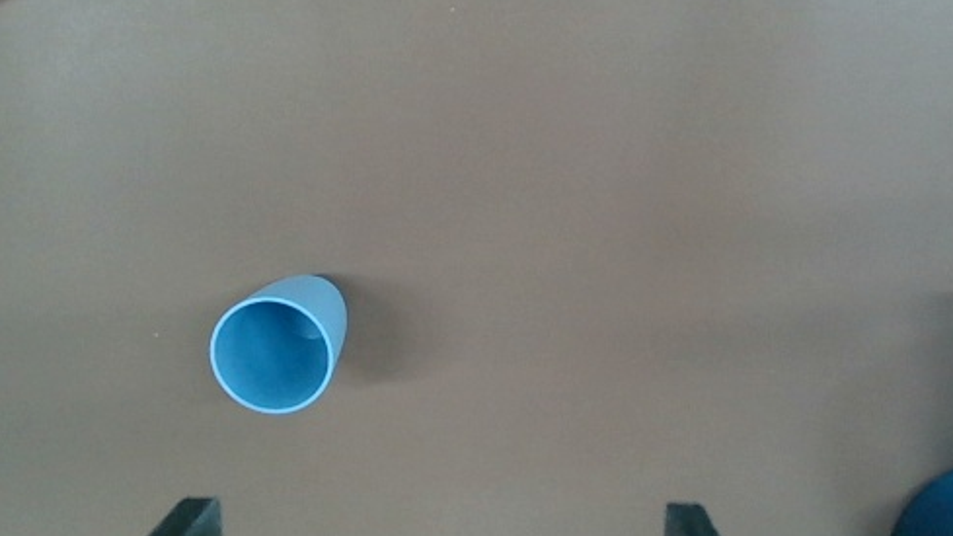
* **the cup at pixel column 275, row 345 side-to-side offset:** 15 cm left
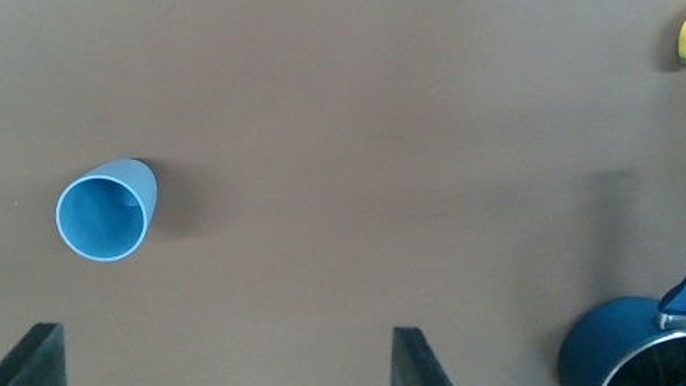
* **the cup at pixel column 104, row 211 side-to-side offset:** 15 cm left
